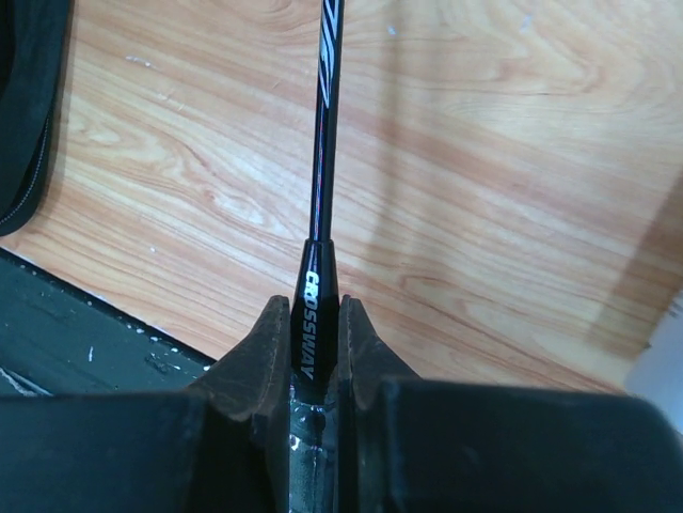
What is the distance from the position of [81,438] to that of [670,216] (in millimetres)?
186

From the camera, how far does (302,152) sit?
0.187 metres

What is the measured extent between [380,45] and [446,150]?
0.152 ft

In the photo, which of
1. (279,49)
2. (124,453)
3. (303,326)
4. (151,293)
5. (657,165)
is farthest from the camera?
(151,293)

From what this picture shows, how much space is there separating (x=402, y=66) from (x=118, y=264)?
161 mm

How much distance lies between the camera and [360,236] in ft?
0.619

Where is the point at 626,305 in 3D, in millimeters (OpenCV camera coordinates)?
(103, 17, 171)

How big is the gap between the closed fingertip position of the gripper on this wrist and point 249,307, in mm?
65

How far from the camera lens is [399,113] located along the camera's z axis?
0.575ft

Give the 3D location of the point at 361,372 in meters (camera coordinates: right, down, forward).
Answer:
(0.004, 0.022, 0.087)

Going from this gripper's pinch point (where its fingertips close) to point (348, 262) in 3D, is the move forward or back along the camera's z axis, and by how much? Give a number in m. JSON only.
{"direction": "forward", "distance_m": 0.044}

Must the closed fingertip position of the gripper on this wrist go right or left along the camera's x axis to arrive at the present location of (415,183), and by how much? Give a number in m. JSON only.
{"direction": "right", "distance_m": 0.044}

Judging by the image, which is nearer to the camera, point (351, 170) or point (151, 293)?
point (351, 170)

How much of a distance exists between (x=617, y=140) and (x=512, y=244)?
48 millimetres

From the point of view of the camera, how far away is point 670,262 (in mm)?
165

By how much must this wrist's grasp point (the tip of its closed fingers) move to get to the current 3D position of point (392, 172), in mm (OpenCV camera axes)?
(35, -50, 32)

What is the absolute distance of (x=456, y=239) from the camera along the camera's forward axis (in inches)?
7.09

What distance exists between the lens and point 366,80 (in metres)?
0.176

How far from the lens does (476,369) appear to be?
0.189 m

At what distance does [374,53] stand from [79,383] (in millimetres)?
222

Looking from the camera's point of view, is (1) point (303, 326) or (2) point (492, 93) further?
(2) point (492, 93)

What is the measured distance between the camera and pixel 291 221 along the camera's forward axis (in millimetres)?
195

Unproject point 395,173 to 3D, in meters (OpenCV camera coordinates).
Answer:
(0.021, -0.032, 0.180)

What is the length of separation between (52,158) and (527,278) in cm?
22.5

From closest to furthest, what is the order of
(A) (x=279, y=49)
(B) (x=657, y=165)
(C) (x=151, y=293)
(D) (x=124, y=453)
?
(D) (x=124, y=453) → (B) (x=657, y=165) → (A) (x=279, y=49) → (C) (x=151, y=293)

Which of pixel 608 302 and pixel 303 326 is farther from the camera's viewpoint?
pixel 608 302

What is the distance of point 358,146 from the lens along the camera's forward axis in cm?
18.1
